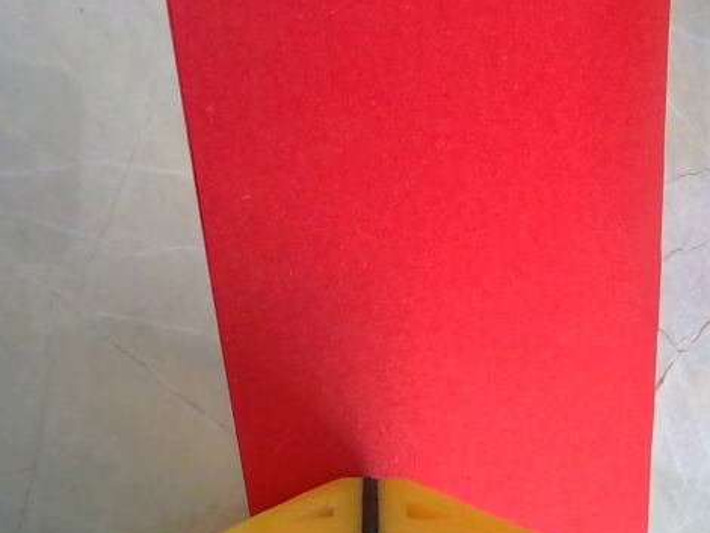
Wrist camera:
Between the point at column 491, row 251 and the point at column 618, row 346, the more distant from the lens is the point at column 618, row 346.
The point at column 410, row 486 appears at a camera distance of 84mm.
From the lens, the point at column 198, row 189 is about 72mm away.
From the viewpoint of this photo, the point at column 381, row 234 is 88mm away.
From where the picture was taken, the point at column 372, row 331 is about 90mm away.
